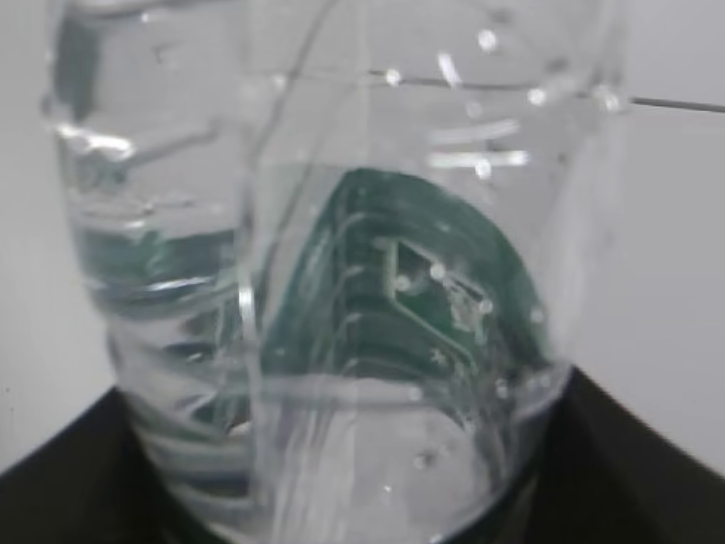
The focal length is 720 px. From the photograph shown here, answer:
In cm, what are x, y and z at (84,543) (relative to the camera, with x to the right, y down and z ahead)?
(-2.5, 2.5, 6.8)

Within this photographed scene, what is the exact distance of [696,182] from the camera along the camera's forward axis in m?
0.276

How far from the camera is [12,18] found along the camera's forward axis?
0.698 ft

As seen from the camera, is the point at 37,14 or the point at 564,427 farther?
the point at 37,14

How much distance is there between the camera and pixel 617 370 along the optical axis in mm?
306

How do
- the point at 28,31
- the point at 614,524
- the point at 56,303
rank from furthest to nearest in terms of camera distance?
the point at 56,303 > the point at 28,31 > the point at 614,524

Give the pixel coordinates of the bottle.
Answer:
(337, 231)

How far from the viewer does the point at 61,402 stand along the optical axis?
0.934 ft

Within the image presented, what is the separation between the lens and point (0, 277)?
22.8 cm

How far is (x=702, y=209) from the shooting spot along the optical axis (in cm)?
27.8

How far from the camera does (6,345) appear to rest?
237mm

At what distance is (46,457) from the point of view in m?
0.082

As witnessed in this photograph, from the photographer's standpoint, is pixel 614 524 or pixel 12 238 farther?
pixel 12 238

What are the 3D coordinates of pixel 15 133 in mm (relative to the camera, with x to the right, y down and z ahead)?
(-108, -43, 223)

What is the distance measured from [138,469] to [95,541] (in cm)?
1.4

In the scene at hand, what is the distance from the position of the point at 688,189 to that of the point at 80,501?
10.25 inches

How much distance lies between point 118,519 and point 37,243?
192 millimetres

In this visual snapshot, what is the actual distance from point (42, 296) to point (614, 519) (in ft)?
0.756
